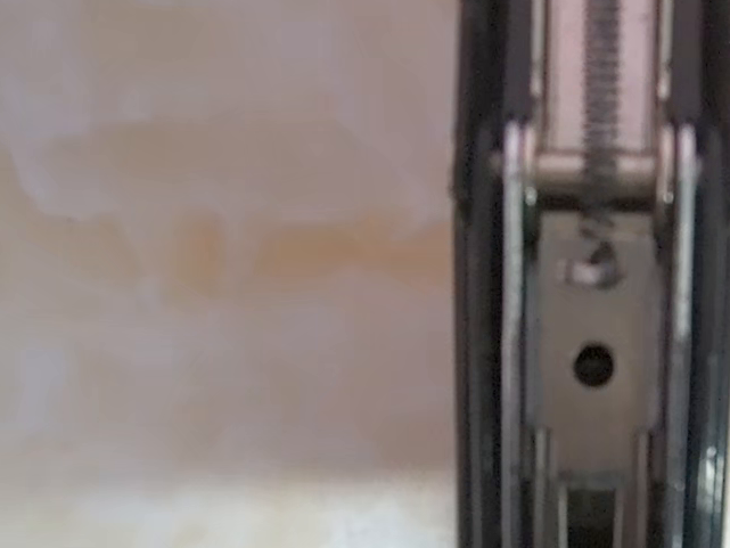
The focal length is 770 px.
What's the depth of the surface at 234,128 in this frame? 12.3cm
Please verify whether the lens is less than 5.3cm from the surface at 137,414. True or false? False
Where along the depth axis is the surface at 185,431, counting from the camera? 13.1cm
